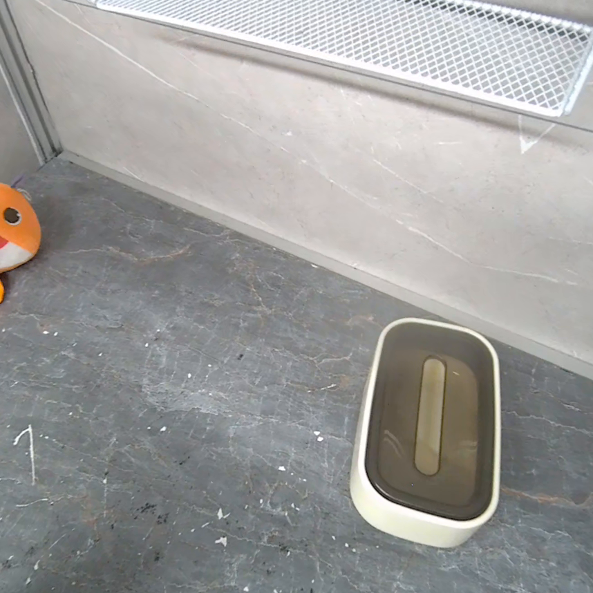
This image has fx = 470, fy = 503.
Is the pixel column number of the brown lid lower than that of the image's centre column? Answer: No.
If this photo were printed as a transparency, would the brown lid appear on the left or right when viewed face-down? Answer: Left.
